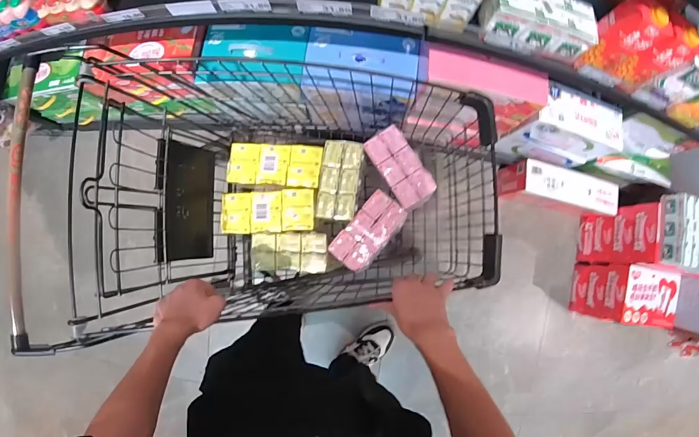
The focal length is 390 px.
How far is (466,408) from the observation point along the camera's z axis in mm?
374

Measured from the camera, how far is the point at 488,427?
349 millimetres

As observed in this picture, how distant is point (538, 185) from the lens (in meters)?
1.031

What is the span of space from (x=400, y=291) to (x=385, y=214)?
235 mm

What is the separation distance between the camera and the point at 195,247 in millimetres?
704

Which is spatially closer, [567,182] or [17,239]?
[17,239]

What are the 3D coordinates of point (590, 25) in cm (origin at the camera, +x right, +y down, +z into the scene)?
(40.2, -34.5, 51.3)

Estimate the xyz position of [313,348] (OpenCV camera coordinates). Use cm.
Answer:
(-11.0, 39.2, 113.6)

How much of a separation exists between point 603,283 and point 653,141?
48.7 centimetres

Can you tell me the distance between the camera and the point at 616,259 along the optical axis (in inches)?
39.78

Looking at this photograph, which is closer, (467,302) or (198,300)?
(198,300)

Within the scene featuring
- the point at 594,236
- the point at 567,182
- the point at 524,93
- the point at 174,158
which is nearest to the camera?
the point at 174,158

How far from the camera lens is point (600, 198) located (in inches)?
40.48

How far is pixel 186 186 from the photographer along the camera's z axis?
2.270ft

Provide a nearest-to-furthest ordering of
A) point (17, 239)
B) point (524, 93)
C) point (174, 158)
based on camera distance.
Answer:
point (17, 239) < point (174, 158) < point (524, 93)

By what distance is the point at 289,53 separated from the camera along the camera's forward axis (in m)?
0.863

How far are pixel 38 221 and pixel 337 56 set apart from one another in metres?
1.162

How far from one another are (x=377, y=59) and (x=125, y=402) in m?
0.840

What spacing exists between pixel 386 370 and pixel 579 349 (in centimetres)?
75.5

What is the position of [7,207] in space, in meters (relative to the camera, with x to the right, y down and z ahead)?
(-0.468, -0.038, 0.387)

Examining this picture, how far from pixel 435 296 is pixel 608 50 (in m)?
0.516

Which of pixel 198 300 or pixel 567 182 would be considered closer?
pixel 198 300

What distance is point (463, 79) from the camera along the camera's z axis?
2.443 ft
